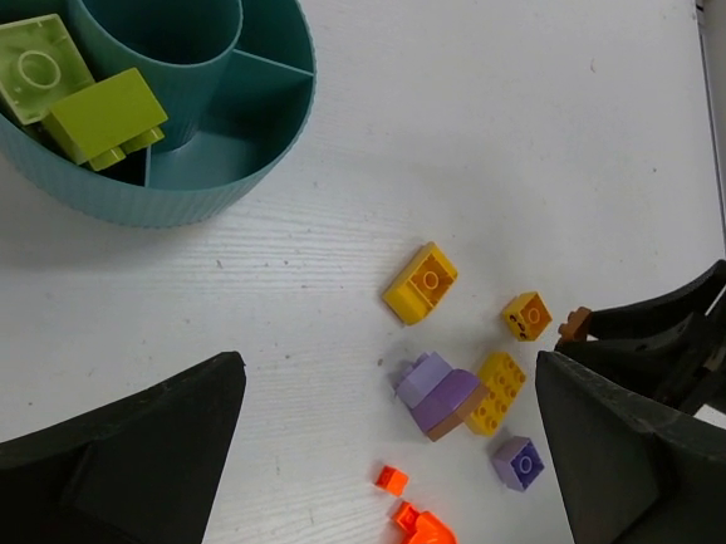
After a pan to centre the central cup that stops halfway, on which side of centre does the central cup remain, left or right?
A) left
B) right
A)

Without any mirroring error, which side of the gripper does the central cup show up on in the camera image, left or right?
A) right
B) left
B)

